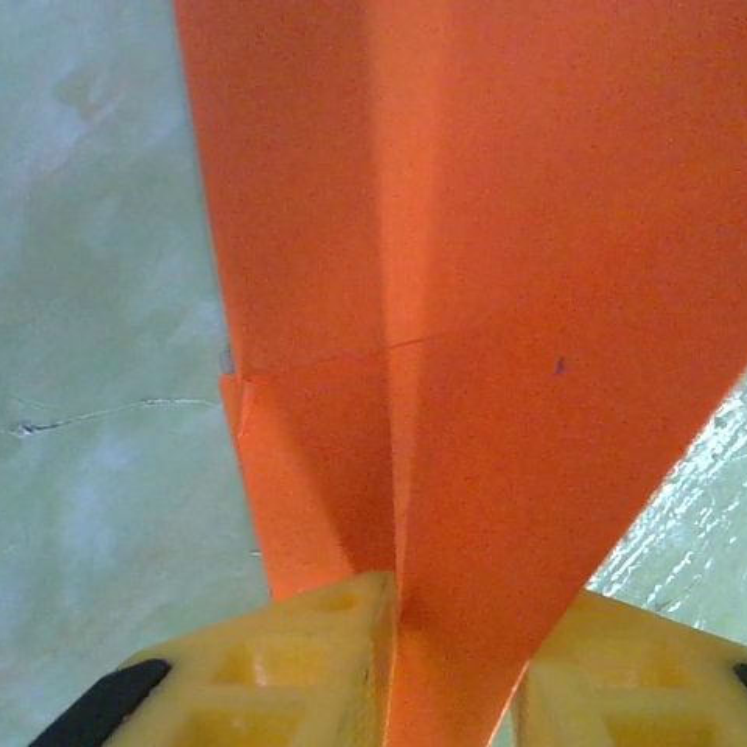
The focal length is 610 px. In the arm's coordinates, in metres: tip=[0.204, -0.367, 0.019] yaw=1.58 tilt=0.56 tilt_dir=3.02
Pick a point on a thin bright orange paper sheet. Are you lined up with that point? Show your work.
Thin bright orange paper sheet: pixel (515, 229)
Where the gripper would land: (449, 564)
Error right in the image ≈ 0.010 m
Error up in the image ≈ 0.053 m
Image right, in the arm's axes = (cos(yaw), sin(yaw)) = (cos(1.58), sin(1.58)) = (-0.009, 1.000)
Image up, in the arm's axes = (-sin(yaw), cos(yaw)) = (-1.000, -0.009)
Move = error right × image right + error up × image up = 0.010 × (-0.009, 1.000) + 0.053 × (-1.000, -0.009) = (-0.053, 0.010) m
New position = tip + move = (0.204, -0.367) + (-0.053, 0.010) = (0.151, -0.357) m
Distance to move = √((-0.053)² + 0.010²) = 0.054 m
Lined up (within 0.02 m)? 0.054 ≥ 0.02, so no
